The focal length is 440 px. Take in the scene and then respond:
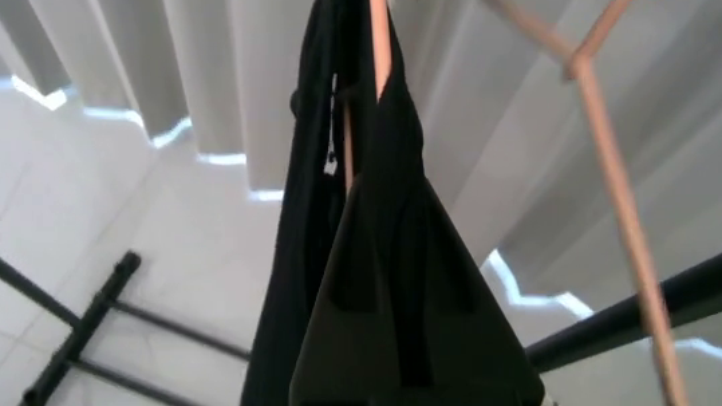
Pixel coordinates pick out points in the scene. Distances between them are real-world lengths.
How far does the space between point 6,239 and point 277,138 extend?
0.709 metres

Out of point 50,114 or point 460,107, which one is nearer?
point 460,107

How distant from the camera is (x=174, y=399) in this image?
3.042ft

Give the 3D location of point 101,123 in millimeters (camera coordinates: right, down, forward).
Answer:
(-749, -228, 1213)

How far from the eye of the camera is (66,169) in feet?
3.738

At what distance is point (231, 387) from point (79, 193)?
2.126 ft

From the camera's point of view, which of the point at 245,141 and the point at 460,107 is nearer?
the point at 460,107

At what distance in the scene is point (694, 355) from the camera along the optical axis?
1190mm

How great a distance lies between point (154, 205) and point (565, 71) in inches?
39.62

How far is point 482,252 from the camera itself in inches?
46.45

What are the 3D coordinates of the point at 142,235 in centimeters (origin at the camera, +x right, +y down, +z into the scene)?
(-56.0, 8.2, 109.3)

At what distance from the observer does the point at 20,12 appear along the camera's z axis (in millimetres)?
984

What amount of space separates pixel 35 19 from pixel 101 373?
85.6cm

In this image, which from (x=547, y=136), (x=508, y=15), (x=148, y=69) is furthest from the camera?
(x=148, y=69)

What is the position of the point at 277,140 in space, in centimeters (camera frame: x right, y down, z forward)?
(-20.9, -15.9, 107.9)

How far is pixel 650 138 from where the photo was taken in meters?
0.767

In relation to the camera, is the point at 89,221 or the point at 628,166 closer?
the point at 628,166

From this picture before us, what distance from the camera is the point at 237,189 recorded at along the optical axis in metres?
1.192

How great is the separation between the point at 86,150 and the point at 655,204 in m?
1.408

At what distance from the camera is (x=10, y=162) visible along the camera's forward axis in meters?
1.123

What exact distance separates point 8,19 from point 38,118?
0.289 m

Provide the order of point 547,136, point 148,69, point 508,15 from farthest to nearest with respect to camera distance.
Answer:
1. point 148,69
2. point 547,136
3. point 508,15

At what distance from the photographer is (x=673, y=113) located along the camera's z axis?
71.0cm
